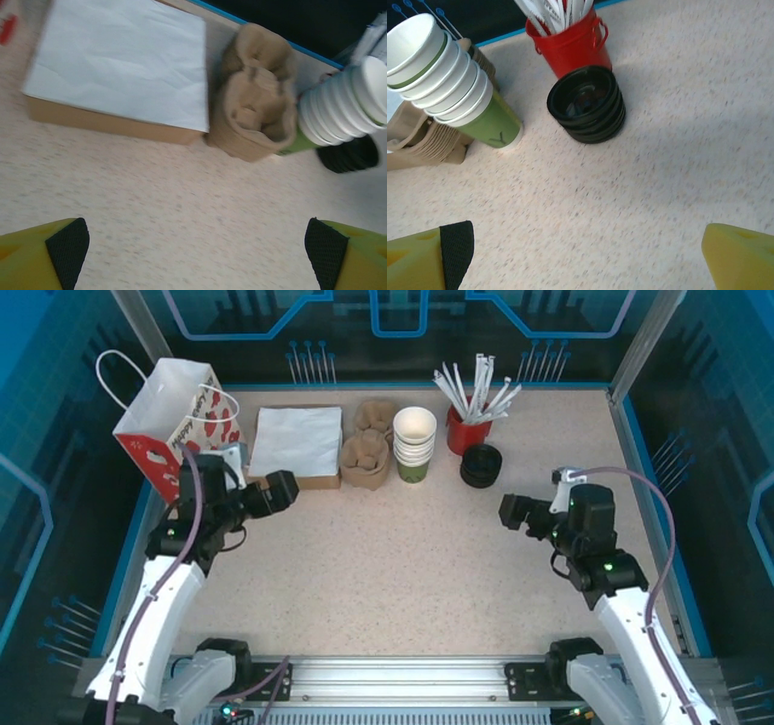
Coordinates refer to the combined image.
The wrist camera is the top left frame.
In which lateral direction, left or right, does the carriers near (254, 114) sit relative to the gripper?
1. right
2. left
1
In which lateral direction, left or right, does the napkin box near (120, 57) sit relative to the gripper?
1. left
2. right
1
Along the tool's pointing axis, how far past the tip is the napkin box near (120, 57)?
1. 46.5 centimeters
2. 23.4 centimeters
2
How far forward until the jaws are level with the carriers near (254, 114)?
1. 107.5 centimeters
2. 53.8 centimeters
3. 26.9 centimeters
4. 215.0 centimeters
3
